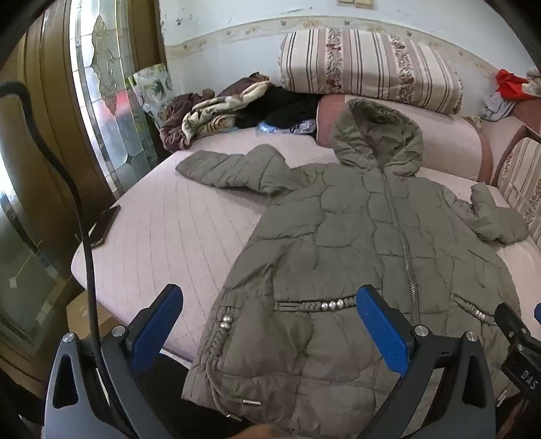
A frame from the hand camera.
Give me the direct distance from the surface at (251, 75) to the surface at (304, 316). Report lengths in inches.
Just about 41.4 in.

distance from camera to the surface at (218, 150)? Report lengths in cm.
69.5 cm.

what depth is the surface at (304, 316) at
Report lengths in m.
Roughly 0.228 m from the viewpoint.

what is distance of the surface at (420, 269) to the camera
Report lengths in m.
The camera is 0.242 m from the surface at (420, 269).

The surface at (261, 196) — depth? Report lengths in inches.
It's roughly 18.2 in from the lens.

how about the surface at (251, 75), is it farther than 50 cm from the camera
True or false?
True

